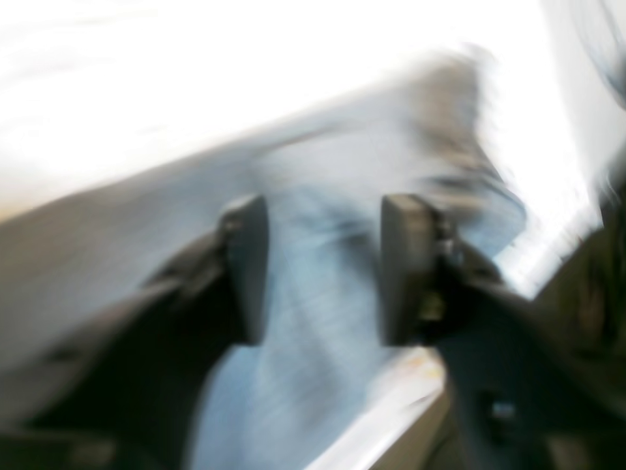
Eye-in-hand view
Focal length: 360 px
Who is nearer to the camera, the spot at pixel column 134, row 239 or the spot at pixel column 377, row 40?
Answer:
The spot at pixel column 134, row 239
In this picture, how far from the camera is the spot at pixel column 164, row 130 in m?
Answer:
About 0.187m
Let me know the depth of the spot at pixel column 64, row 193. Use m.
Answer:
About 0.164m
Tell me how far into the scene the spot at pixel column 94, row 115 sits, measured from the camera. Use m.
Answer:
About 0.172m
